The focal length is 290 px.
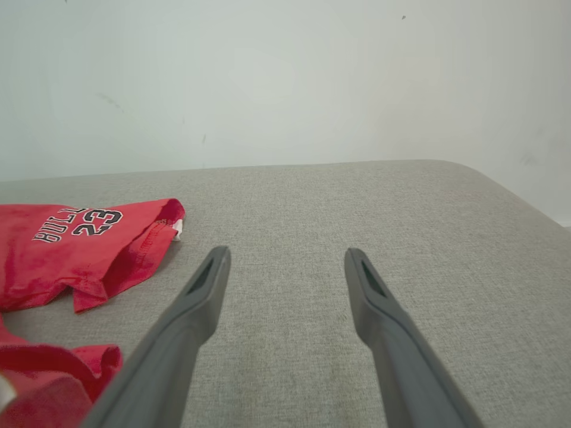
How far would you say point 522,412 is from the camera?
0.147 m

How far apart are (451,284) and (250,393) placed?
16.1 cm

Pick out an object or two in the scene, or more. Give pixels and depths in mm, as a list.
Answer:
- garment (59, 243): 223 mm

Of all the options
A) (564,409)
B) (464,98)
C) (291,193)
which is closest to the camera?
(564,409)

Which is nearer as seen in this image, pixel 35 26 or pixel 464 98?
pixel 35 26

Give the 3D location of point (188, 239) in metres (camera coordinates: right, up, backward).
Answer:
(-0.087, -0.022, -0.262)

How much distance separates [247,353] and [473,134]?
650 millimetres

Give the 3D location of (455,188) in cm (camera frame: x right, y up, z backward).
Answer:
(21.0, 3.2, -35.8)

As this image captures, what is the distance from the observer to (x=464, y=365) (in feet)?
0.550

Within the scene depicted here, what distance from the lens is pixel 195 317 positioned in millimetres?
78

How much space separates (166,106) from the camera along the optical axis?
54.4cm

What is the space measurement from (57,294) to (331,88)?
0.507 metres

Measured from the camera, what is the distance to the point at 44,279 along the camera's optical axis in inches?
8.01

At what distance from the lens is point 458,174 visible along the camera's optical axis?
15.73 inches

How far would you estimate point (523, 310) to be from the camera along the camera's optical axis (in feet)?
0.652

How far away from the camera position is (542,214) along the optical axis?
309 millimetres

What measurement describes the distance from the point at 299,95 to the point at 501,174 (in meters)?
0.502

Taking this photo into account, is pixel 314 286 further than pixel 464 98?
No
